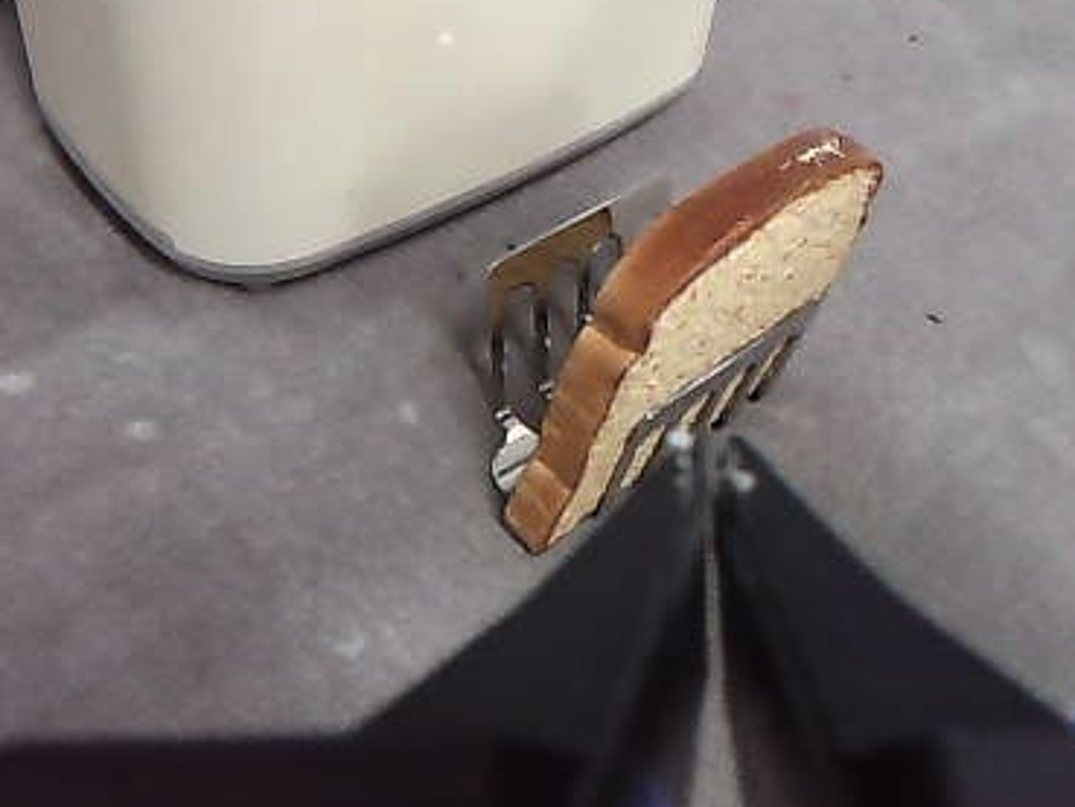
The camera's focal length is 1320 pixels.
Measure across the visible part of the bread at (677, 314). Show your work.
Physical size ≈ 12.6 cm
Edge pixels: (536, 449), (857, 144)
Size in pixels = sqrt((857 - 536)^2 + (449 - 144)^2) = 443 px
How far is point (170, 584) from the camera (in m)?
0.384
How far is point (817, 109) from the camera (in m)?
0.599
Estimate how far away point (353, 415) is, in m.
0.435
